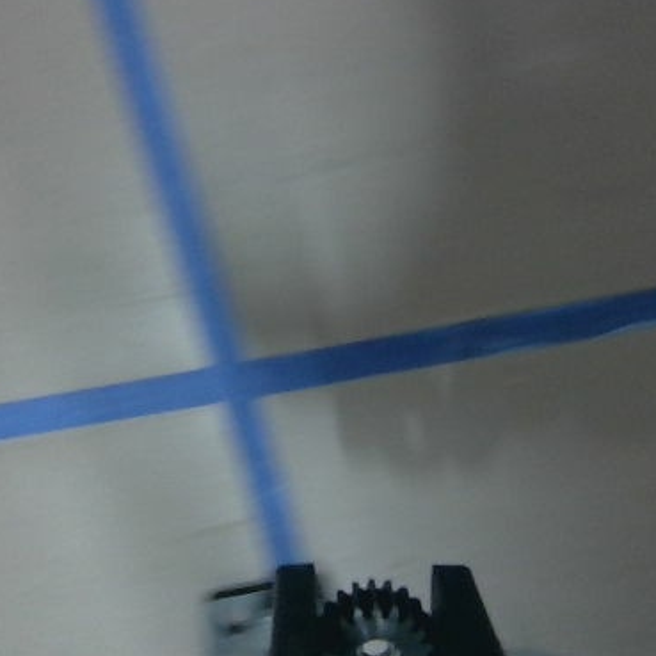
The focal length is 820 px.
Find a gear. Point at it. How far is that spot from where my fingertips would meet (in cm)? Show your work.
Where the fingertips would meet: at (372, 617), depth ~ 16.0 cm
Gear: at (377, 624), depth ~ 14.6 cm
Ahead = object depth - fingertip depth = 14.6 - 16.0 = -1.4 cm
Right of the fingertips ~ 0.0 cm
Down from the fingertips ~ -0.4 cm
Distance = sqrt(ahead**2 + right**2 + down**2) = sqrt((-1.4)**2 + 0.0**2 + (-0.4)**2) = 1.5 cm
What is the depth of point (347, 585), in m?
0.219
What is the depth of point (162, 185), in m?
0.197
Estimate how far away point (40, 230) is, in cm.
20.2
